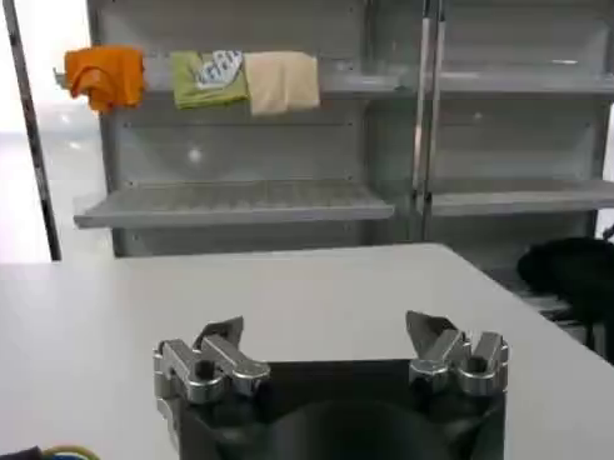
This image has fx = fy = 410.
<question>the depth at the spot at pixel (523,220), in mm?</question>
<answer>1656 mm</answer>
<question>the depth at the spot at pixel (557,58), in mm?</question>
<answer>1593 mm</answer>
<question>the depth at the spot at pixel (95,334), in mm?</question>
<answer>406 mm</answer>
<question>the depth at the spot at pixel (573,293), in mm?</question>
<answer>1236 mm</answer>
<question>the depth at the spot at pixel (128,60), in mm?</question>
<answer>1033 mm</answer>
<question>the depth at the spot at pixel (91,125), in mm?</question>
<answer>1589 mm</answer>
